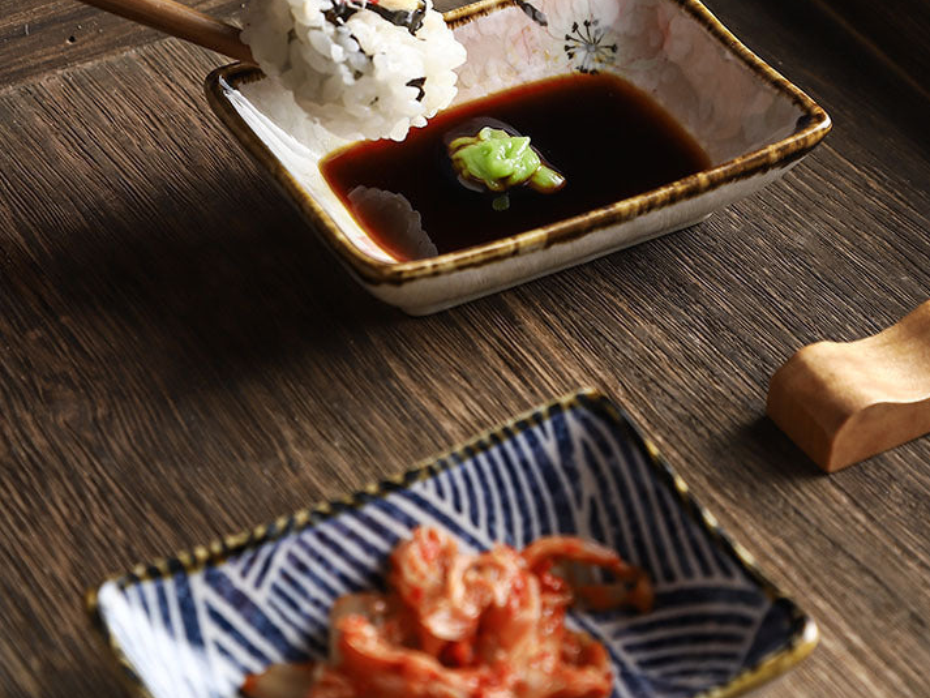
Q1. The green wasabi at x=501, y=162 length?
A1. Around 2.1 centimetres

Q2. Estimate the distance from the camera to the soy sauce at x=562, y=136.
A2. Around 41.6 centimetres

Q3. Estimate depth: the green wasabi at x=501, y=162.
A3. Around 39.9 centimetres

